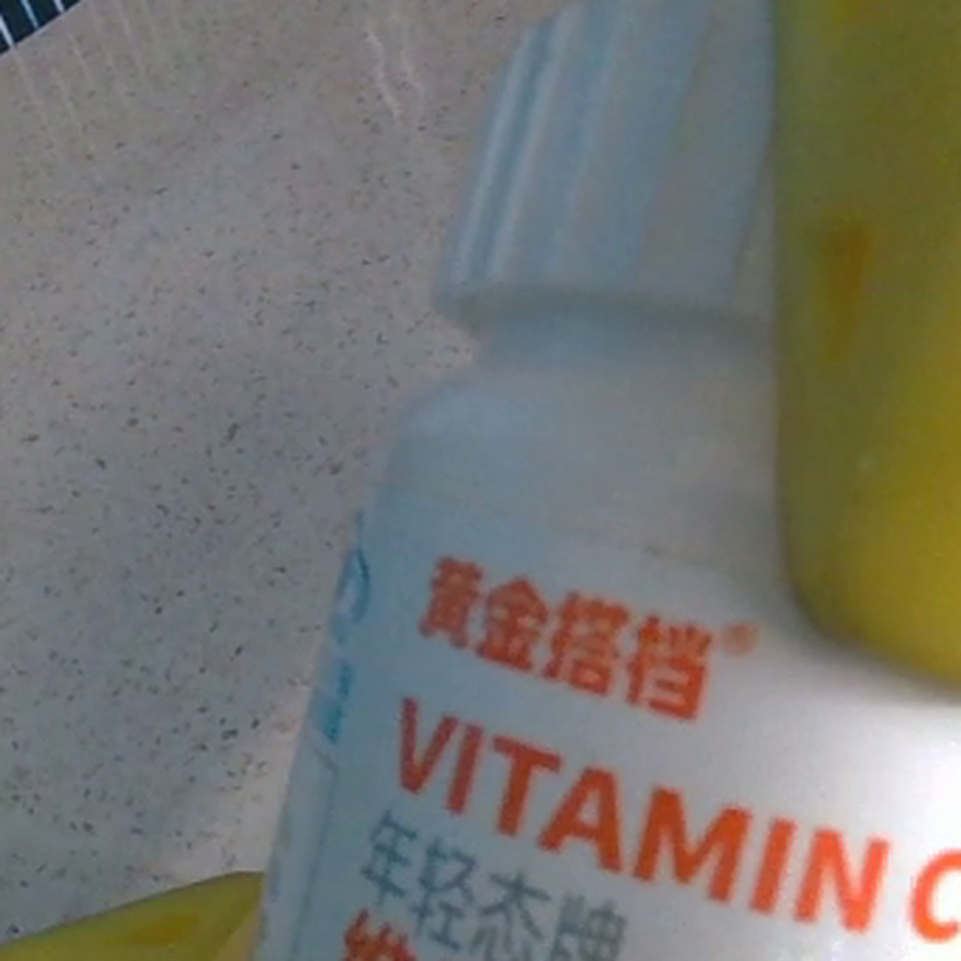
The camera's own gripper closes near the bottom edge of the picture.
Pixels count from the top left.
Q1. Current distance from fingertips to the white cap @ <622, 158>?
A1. The fingertips are 68 mm from the white cap @ <622, 158>.

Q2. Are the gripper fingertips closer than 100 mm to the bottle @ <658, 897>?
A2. yes

